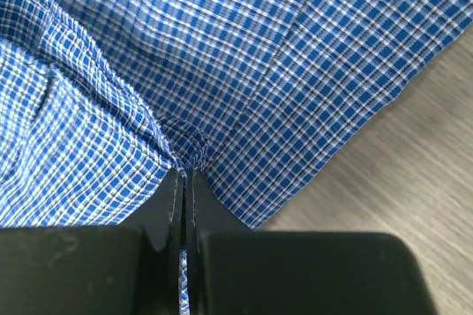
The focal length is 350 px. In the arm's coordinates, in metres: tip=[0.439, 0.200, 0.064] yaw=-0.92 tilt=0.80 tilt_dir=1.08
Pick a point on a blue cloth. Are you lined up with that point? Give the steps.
Blue cloth: at (86, 61)
Going straight down, the gripper lands at: (222, 155)
Error right in the picture: about -0.076 m
Error up in the picture: about 0.052 m
Picture right, in the arm's axes = (cos(yaw), sin(yaw)) = (cos(-0.92), sin(-0.92)) = (0.606, -0.796)
Picture up, in the arm's axes = (-sin(yaw), cos(yaw)) = (0.796, 0.606)
Move = error right * picture right + error up * picture up = -0.076 * (0.606, -0.796) + 0.052 * (0.796, 0.606) = (-0.005, 0.092) m
Goal = tip + move = (0.439, 0.200) + (-0.005, 0.092) = (0.434, 0.292) m
Length of the move = sqrt((-0.005)^2 + 0.092^2) = 0.092 m
Lined up (within 0.02 m)? 0.092 >= 0.02, so no
